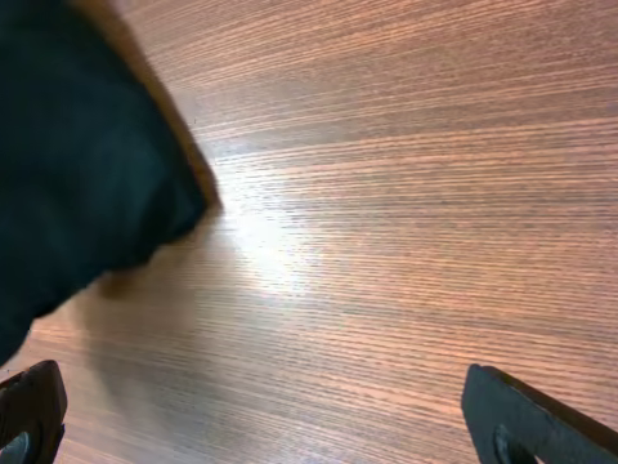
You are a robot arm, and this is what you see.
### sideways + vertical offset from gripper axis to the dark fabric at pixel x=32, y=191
16.2 centimetres to the left, 2.1 centimetres down

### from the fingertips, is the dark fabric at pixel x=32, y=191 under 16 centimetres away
no

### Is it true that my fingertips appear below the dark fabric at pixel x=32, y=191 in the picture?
yes

